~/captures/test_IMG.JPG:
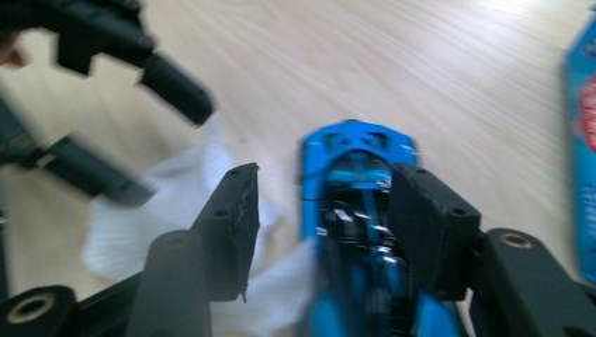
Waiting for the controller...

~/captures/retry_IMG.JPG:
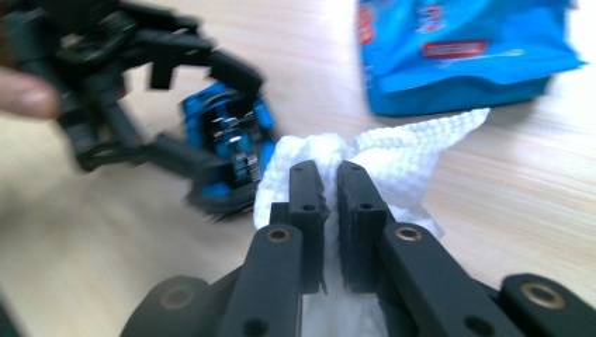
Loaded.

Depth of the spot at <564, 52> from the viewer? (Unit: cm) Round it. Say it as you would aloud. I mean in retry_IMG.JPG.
Eighteen centimetres.
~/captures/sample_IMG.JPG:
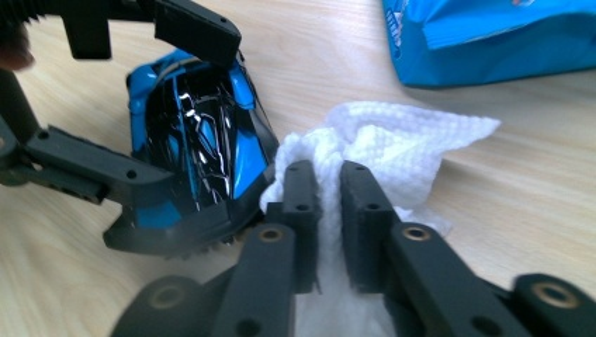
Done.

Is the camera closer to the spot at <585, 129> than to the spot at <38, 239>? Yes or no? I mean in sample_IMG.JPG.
Yes.
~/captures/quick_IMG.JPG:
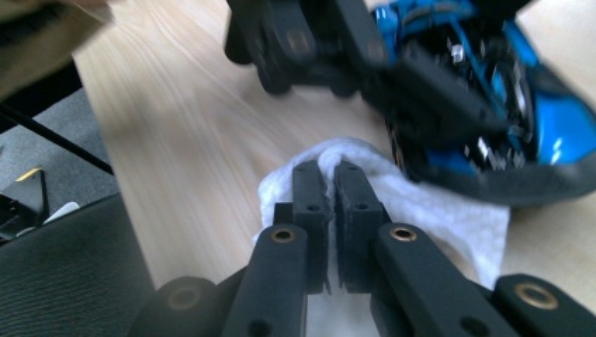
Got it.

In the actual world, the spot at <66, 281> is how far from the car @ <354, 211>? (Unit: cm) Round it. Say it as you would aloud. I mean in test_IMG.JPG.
Sixteen centimetres.
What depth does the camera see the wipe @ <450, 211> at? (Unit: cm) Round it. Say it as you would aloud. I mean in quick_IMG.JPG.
Nine centimetres.
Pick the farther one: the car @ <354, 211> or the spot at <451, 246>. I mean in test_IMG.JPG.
The car @ <354, 211>.
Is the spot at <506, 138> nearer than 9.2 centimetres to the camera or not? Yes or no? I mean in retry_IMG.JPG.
No.
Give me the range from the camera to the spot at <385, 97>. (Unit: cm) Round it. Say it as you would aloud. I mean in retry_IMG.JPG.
Twenty centimetres.
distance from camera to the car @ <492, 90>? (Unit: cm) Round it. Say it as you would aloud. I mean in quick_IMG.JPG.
Eleven centimetres.
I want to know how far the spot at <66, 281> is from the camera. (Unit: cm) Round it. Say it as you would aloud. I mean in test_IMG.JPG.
Sixteen centimetres.
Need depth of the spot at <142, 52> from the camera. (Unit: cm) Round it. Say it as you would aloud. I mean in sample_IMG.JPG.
Twenty-three centimetres.
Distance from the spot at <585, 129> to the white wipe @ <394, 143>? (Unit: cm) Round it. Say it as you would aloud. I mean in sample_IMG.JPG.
Eight centimetres.
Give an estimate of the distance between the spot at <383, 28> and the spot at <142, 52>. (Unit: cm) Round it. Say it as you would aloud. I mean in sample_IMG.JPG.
Eighteen centimetres.
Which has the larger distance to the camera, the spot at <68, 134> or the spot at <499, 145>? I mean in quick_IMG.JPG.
The spot at <68, 134>.
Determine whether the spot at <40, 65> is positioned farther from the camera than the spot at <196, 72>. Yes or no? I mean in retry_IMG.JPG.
No.
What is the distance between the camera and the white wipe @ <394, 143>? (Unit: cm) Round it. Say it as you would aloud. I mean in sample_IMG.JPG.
Ten centimetres.
